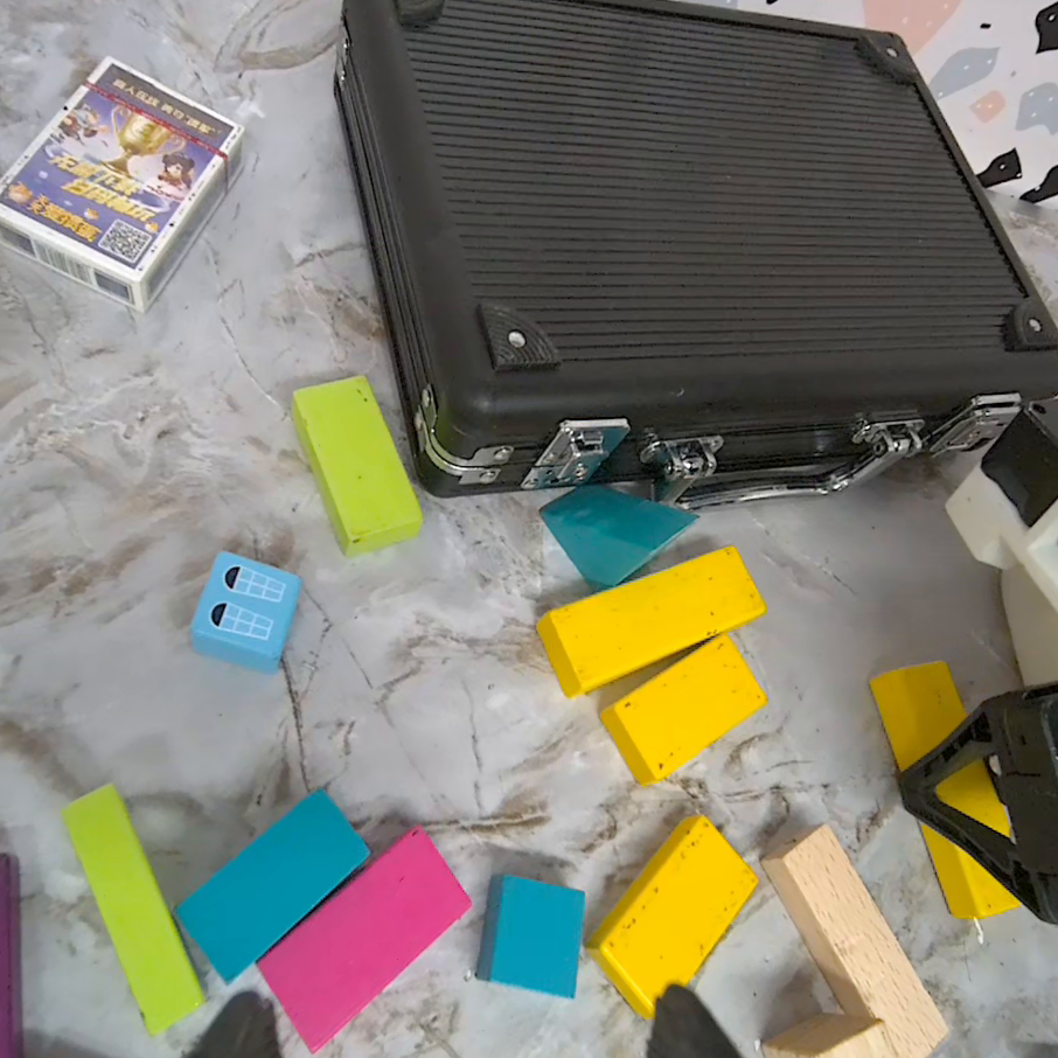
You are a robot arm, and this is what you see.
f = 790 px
- Is the yellow building block @ (655, 941) skinnier than 7 centimeters?
= Yes
- Which 3D move takes the yellow building block @ (655, 941) to the black case @ (709, 289), stated as camera left/right, up/down and forward/back distances? Use centimetres.
= right by 3.2, up by 21.4, forward by 4.6
